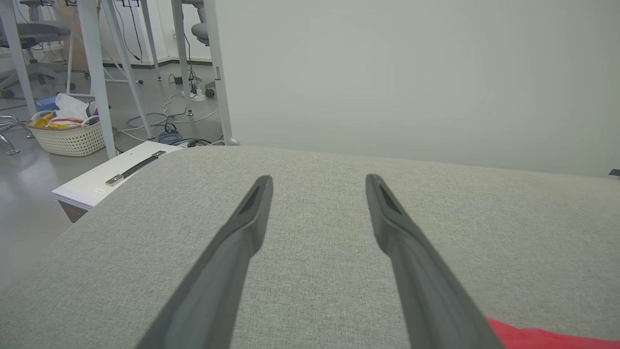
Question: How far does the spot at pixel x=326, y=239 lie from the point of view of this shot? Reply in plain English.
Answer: Roughly 27.0 centimetres from the viewpoint.

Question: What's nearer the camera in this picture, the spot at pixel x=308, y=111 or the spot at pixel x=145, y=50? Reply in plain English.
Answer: The spot at pixel x=308, y=111, I think.

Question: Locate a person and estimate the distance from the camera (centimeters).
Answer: I don't see any person in this image.

